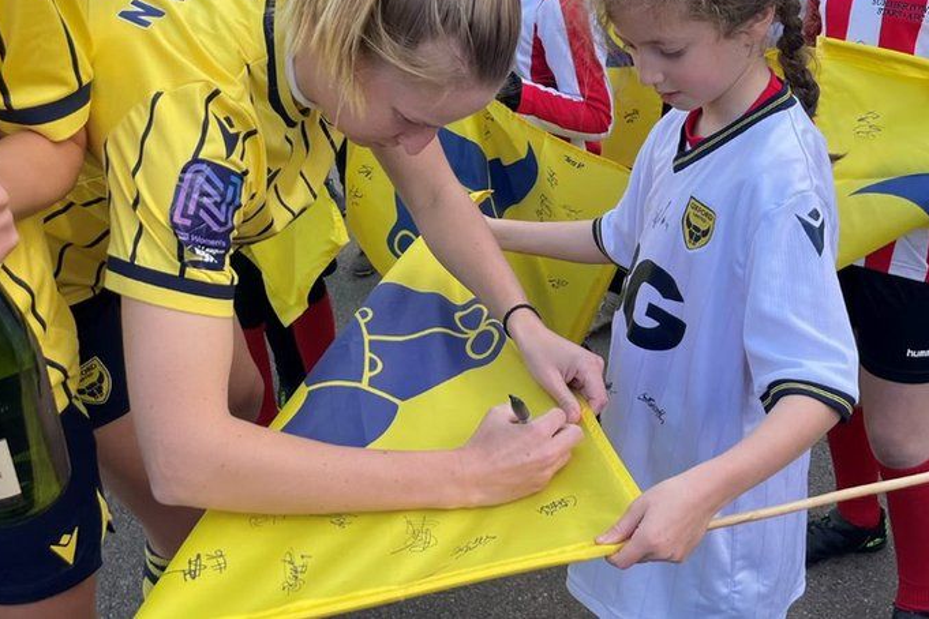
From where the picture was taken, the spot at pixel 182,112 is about 124 centimeters away.
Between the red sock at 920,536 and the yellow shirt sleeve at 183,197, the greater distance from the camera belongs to the red sock.
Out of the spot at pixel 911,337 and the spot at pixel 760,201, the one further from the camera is the spot at pixel 911,337.
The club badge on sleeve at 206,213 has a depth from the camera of 123 centimeters.
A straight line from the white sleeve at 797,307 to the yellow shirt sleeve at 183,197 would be 52 centimeters long.
